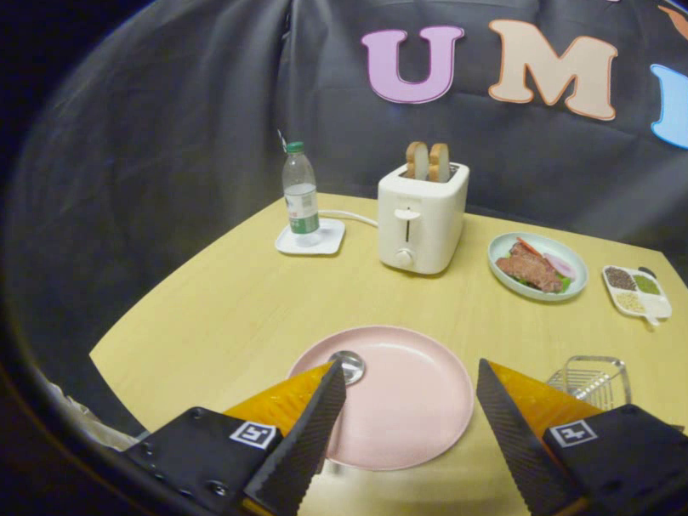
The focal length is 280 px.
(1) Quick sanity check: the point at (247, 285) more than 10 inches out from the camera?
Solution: Yes
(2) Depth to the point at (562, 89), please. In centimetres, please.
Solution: 39.4 centimetres
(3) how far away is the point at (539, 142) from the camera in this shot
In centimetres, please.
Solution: 50.9 centimetres
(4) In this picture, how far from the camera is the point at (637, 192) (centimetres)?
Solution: 39.9 centimetres
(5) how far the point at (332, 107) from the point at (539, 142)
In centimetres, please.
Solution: 60.6 centimetres
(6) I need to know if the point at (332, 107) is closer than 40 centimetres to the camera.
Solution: No
